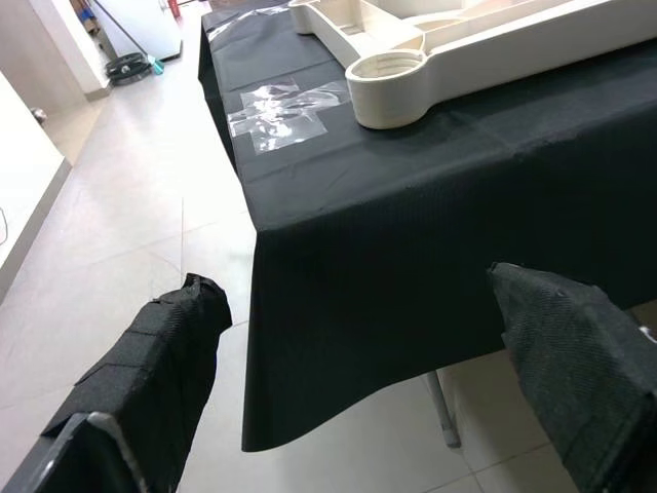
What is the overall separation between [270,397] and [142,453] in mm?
221

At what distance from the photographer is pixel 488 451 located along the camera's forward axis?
0.790 m

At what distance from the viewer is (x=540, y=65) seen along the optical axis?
0.302 m

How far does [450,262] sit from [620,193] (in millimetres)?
112

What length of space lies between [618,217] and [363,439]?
0.722 metres

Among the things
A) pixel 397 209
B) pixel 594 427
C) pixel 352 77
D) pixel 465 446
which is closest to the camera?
pixel 594 427

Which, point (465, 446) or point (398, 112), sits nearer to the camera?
point (398, 112)

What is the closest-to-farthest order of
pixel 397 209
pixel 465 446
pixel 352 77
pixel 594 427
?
1. pixel 594 427
2. pixel 397 209
3. pixel 352 77
4. pixel 465 446

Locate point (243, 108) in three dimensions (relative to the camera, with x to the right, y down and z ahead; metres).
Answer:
(-0.089, -0.137, 0.402)

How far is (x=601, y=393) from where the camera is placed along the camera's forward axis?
6.6 centimetres

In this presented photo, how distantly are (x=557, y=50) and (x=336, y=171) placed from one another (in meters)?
0.187

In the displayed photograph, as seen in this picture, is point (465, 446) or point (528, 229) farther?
point (465, 446)

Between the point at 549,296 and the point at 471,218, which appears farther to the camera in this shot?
the point at 471,218

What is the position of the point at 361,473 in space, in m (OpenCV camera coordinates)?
(0.049, 0.427, 0.797)

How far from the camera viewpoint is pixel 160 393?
69 millimetres

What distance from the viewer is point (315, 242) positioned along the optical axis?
228mm

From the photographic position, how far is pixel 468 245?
239 millimetres

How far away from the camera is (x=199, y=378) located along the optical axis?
0.086 meters

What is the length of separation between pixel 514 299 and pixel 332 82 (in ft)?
1.171

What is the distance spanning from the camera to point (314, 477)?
0.805 metres

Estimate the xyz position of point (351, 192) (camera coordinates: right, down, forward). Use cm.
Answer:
(0.9, -3.4, 24.5)

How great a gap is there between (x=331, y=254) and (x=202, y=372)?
0.477 ft

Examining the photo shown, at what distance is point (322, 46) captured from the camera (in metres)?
0.512
